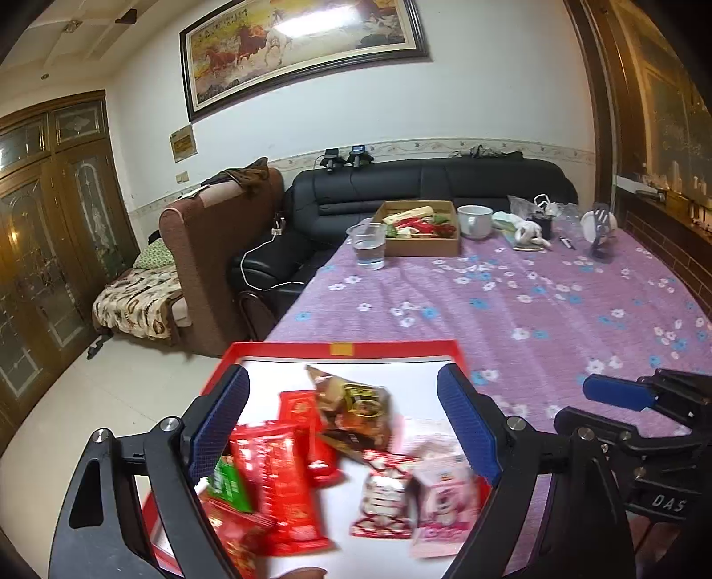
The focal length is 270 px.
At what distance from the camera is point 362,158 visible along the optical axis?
5.140 feet

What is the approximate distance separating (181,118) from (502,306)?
2620mm

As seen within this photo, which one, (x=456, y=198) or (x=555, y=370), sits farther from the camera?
(x=456, y=198)

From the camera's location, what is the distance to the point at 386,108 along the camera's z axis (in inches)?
57.25

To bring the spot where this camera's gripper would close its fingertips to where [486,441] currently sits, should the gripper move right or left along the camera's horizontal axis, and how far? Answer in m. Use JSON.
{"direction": "right", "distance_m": 0.043}

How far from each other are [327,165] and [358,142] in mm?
284

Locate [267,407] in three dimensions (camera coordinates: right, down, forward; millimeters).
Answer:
(-75, 117, 253)

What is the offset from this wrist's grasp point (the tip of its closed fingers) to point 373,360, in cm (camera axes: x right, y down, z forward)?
(3.4, 4.0, 15.9)

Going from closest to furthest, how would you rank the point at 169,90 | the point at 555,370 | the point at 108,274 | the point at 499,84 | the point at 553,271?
the point at 555,370 < the point at 553,271 < the point at 499,84 < the point at 169,90 < the point at 108,274

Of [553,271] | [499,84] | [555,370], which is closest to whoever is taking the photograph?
[555,370]

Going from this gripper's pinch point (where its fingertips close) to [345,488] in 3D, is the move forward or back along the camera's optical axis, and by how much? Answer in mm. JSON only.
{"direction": "forward", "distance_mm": 41}

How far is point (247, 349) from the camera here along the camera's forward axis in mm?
315

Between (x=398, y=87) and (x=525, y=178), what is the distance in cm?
95.8

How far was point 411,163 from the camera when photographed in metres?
1.477

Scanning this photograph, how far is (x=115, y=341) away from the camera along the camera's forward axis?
69.51 inches

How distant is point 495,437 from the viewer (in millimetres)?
63

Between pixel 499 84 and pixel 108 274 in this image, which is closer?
pixel 499 84

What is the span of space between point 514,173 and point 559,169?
36.1cm

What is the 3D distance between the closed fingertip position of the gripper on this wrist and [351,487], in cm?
12.3

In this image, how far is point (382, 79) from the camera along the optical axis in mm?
1349

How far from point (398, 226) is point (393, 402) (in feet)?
1.684

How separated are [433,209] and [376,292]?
440 millimetres

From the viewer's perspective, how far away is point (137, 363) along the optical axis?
1489 mm

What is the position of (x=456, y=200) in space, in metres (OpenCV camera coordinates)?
(0.637, -0.509, 1.381)

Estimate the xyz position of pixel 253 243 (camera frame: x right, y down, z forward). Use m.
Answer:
(-0.489, -0.265, 1.452)

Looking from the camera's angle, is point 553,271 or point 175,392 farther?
point 175,392

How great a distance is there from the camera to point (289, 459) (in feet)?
0.552
